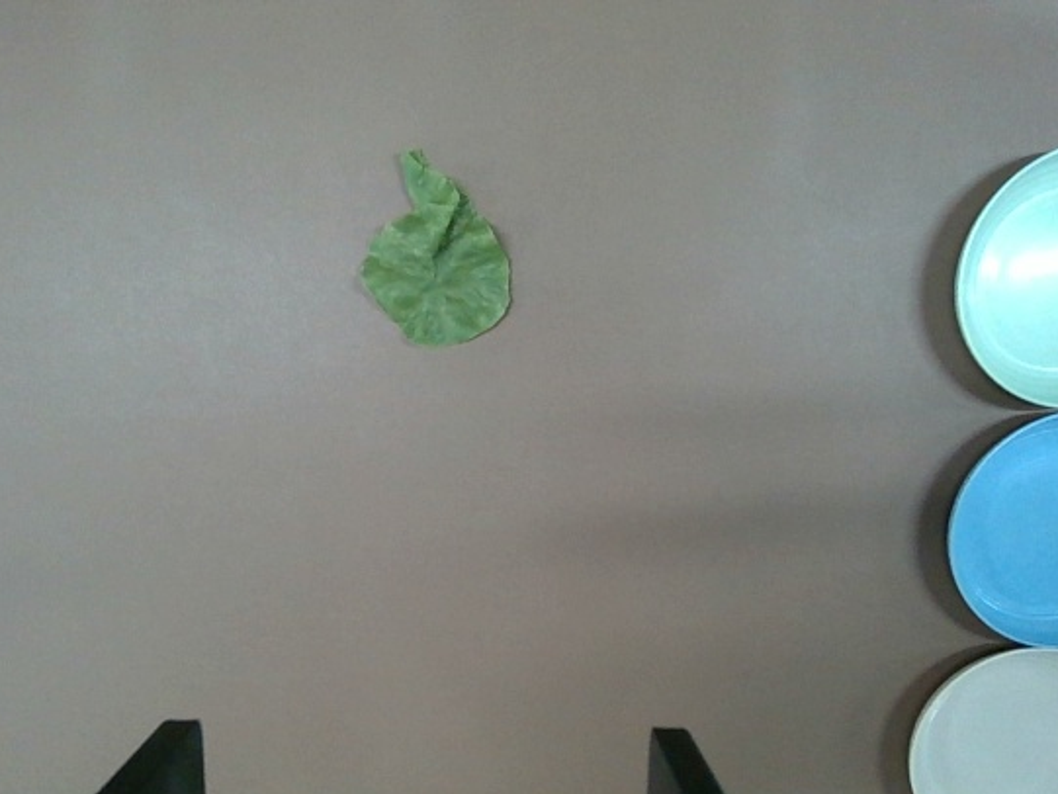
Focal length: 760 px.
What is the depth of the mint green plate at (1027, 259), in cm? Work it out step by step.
Physical span ≈ 17.4 cm
Opposite edges: (1025, 167), (1025, 399)
Apparent span = 399 - 167 = 232 px
Distance = focal length · physical span / apparent span = 760 · 17.4 / 232 = 57.0 cm
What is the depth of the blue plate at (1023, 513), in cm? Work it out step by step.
Physical span ≈ 17.6 cm
Opposite edges: (1021, 429), (1021, 642)
Apparent span = 642 - 429 = 213 px
Distance = focal length · physical span / apparent span = 760 · 17.6 / 213 = 62.8 cm
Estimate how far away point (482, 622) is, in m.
0.64
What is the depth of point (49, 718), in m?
0.66
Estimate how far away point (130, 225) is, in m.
0.59
